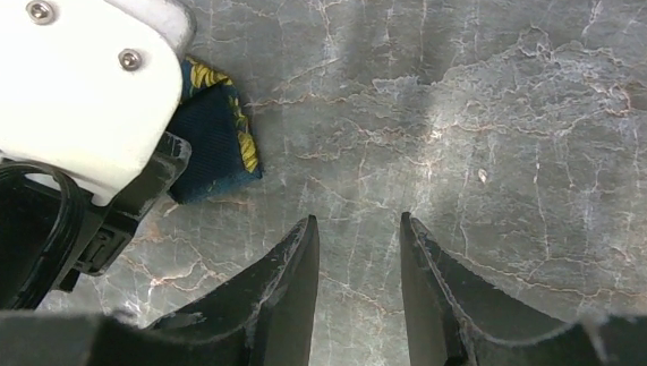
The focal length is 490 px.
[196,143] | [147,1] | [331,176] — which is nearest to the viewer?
[147,1]

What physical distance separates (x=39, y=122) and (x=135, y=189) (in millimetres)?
72

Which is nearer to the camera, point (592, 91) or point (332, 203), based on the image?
point (592, 91)

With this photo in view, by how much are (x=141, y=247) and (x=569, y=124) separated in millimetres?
227

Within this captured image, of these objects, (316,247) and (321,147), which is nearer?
(316,247)

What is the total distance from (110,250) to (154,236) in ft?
0.181

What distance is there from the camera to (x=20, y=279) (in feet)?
0.522

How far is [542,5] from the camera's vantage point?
16.9 cm

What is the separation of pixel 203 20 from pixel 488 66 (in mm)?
147

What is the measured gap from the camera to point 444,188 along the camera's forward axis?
191 mm

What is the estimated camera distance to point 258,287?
9.2cm

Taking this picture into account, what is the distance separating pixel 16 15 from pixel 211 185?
0.136 m

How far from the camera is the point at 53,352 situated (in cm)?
3.4

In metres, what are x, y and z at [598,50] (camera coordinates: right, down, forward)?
(0.096, -0.046, 0.161)

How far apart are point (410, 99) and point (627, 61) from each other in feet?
0.258

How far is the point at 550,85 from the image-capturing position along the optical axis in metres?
0.170

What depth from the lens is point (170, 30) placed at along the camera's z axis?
124 millimetres

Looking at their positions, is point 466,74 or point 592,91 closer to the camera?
point 592,91

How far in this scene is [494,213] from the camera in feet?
0.597

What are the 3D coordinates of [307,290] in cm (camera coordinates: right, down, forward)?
(-0.4, 2.6, 12.1)

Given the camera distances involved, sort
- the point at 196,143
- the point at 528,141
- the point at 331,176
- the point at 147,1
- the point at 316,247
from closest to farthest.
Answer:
the point at 147,1 → the point at 316,247 → the point at 528,141 → the point at 331,176 → the point at 196,143

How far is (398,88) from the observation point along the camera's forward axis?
19.9cm

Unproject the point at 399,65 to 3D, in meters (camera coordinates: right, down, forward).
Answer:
(0.032, -0.049, 0.199)
